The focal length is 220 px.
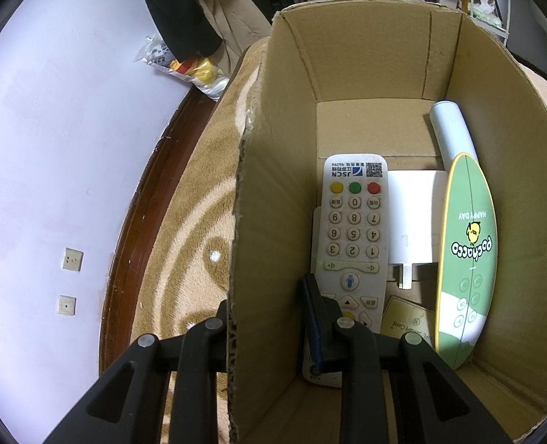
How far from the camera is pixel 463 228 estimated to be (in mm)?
96

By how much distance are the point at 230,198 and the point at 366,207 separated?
139 millimetres

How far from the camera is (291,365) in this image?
10.8cm

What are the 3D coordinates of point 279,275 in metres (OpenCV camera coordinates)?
(0.002, 0.023, 0.095)

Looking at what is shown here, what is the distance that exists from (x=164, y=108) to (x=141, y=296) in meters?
0.95

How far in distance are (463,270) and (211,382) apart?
5.37 inches

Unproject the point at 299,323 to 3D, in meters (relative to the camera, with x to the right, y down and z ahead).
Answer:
(0.015, 0.059, 0.120)

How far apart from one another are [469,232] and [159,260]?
0.946 ft

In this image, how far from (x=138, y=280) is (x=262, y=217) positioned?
3.435 ft

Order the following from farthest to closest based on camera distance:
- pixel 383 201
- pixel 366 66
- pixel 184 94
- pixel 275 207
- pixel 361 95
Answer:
pixel 184 94, pixel 361 95, pixel 366 66, pixel 383 201, pixel 275 207

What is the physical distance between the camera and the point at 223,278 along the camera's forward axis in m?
0.20

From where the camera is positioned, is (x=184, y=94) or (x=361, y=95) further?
(x=184, y=94)

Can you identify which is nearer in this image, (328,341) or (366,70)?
(328,341)

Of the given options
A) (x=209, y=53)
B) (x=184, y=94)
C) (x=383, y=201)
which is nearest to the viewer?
(x=383, y=201)

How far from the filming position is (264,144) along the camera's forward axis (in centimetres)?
8.6

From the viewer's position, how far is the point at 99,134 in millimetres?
626

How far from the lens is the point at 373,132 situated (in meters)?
0.17

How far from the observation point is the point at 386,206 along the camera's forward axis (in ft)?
0.39

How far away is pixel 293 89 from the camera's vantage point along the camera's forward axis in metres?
0.12

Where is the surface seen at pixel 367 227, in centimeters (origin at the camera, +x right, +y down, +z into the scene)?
(5.4, 0.3, 12.1)

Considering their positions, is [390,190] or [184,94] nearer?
[390,190]

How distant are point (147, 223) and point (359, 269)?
3.308 ft

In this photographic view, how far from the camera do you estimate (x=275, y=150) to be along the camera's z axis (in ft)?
0.32
